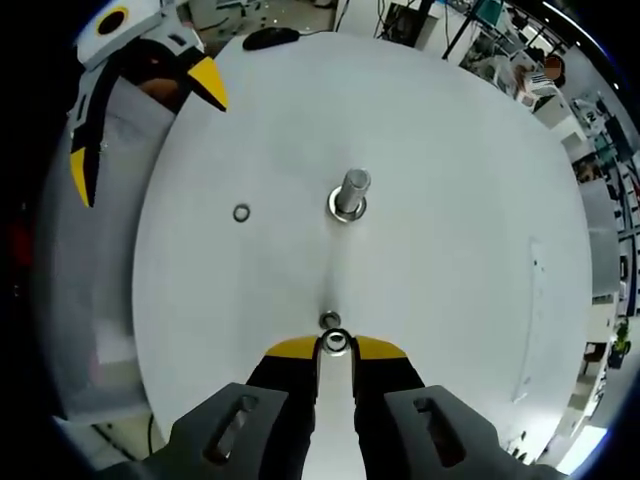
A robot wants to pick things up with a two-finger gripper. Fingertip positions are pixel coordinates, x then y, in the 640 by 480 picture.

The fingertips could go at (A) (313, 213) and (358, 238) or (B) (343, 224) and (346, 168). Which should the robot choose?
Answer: B

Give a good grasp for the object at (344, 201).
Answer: [[328, 186], [372, 207]]

